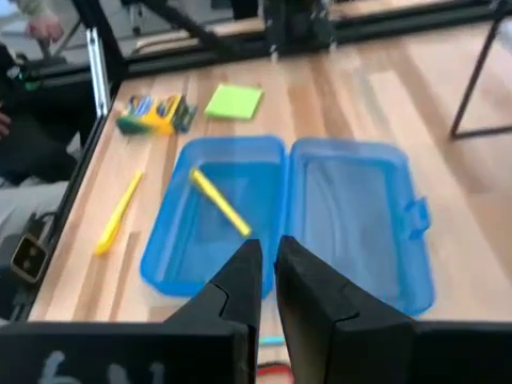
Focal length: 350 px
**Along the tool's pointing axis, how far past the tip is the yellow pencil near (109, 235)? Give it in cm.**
around 28.4cm

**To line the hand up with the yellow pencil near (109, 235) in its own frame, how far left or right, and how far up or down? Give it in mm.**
left 164mm / down 141mm

